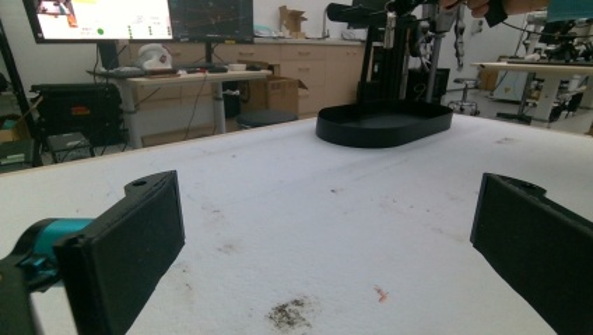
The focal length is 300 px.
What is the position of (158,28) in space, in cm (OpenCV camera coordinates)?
(-73.0, -73.7, 159.5)

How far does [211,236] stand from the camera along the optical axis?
23.2 cm

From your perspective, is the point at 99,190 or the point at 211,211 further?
the point at 99,190

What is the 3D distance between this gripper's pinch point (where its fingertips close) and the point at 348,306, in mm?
94

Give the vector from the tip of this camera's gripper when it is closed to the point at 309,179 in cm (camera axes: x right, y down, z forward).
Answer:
(0.5, 0.5, 22.1)

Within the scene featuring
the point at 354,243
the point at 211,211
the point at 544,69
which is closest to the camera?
the point at 354,243

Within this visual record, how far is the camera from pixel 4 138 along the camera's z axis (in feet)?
5.440

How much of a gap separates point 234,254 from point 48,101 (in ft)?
8.392

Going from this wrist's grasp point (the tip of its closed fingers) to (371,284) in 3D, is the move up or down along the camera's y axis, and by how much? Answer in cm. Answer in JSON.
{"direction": "down", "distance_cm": 6.5}

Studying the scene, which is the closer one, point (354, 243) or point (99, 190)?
point (354, 243)

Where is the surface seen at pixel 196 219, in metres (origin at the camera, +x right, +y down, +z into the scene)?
(-0.083, 0.044, 0.253)

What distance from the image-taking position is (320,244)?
224mm

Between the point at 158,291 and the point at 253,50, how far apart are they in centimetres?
274.8

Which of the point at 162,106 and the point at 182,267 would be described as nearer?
the point at 182,267

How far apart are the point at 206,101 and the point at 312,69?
1.426 meters

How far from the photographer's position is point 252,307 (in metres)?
0.169

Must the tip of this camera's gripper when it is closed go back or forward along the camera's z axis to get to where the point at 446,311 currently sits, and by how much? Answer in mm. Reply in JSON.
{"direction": "forward", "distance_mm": 55}

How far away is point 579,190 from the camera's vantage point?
321 mm

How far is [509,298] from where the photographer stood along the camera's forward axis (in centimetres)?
18.0

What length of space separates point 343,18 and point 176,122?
70.36 inches

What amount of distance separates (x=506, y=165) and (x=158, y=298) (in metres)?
0.415

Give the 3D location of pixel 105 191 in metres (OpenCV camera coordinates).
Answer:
(-0.188, 0.024, 0.297)

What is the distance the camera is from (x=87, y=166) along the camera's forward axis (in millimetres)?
355

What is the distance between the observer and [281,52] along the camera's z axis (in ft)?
9.414

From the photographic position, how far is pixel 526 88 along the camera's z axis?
11.126ft

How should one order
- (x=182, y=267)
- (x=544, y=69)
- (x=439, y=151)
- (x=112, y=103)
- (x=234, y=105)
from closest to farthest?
(x=182, y=267), (x=439, y=151), (x=544, y=69), (x=112, y=103), (x=234, y=105)

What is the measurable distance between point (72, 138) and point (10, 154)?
0.255 m
